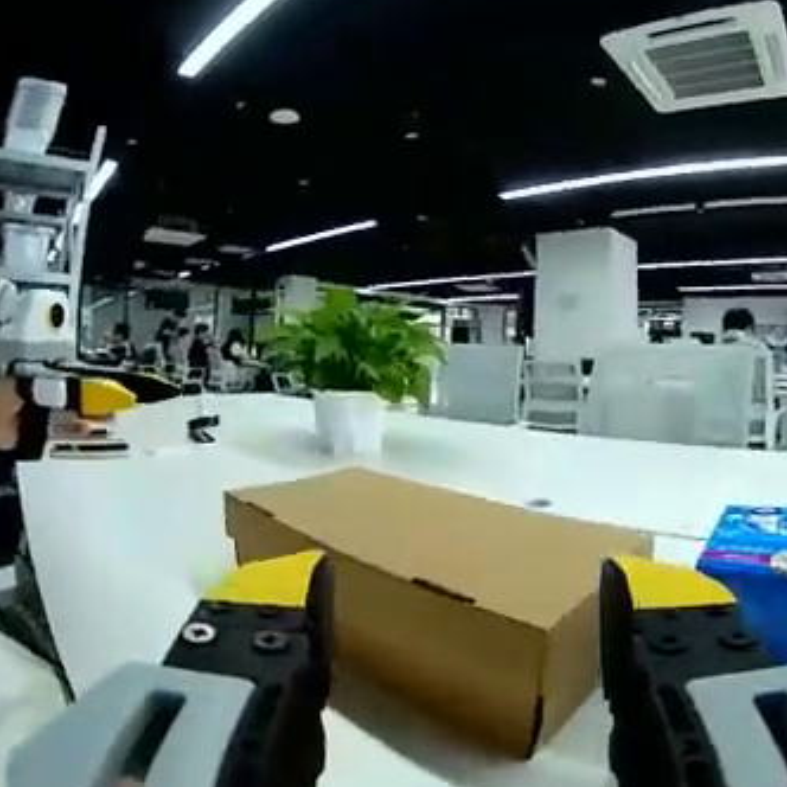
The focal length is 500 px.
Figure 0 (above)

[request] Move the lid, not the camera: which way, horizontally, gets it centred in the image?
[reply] left
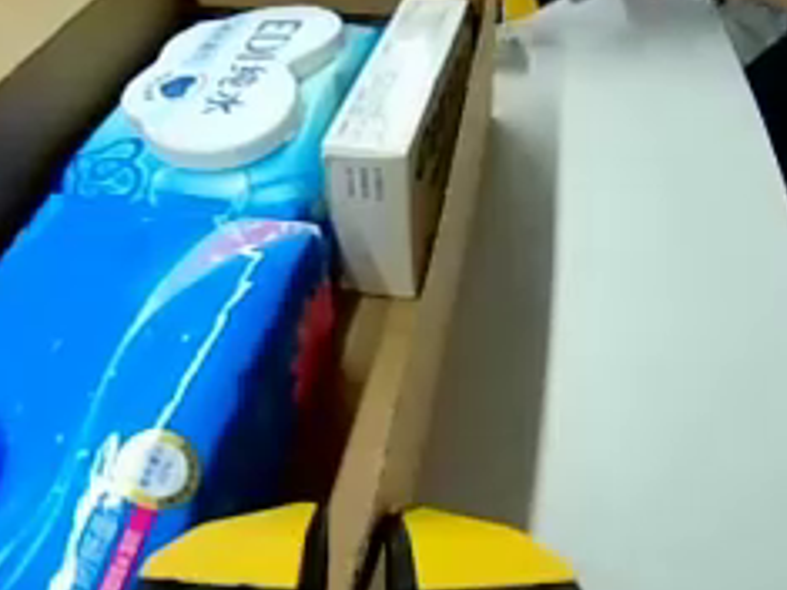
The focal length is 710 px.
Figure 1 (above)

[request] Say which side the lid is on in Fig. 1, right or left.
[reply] left
